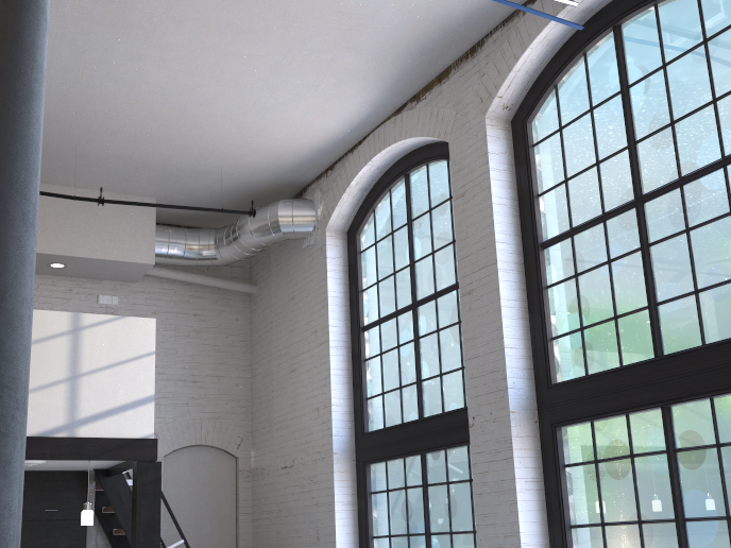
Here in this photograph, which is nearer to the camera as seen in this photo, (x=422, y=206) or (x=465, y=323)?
(x=465, y=323)

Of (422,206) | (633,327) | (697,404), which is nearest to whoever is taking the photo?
(697,404)

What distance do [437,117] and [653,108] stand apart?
2.34m

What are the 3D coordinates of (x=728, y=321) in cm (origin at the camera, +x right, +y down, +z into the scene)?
(219, 29, 573)

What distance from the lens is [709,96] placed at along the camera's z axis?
603cm

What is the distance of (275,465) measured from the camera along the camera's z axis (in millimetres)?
10883

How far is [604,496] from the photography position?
652cm

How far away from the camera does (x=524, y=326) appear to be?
7.31 m

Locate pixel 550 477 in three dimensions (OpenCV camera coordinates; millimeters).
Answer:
(1364, 1498, 6945)

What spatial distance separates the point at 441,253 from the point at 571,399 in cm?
232

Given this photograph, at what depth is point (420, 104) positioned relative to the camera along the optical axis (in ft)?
28.4

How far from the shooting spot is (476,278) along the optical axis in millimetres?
7589

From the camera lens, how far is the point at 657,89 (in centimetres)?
645

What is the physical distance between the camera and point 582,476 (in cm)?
673

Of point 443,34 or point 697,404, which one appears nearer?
point 697,404

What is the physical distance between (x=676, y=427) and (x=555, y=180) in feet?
7.27

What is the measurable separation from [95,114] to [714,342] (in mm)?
5934

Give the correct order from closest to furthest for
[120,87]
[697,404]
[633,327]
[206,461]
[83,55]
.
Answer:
[697,404] < [633,327] < [83,55] < [120,87] < [206,461]

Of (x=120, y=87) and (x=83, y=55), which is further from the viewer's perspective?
(x=120, y=87)

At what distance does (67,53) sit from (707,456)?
18.9ft

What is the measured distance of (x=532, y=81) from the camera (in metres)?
7.57

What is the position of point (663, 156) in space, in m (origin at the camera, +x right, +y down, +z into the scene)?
(1.99, -0.78, 6.33)

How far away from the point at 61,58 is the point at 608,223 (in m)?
4.65
